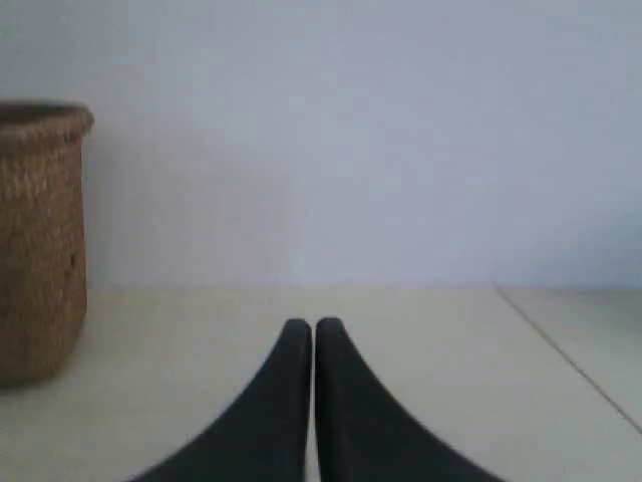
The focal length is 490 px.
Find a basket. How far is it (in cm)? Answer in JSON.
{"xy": [40, 242], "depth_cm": 45.1}
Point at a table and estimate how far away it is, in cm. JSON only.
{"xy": [561, 351], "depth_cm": 57.3}
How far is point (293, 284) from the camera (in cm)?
70.8
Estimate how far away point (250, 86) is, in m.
0.60
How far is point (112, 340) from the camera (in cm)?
55.5
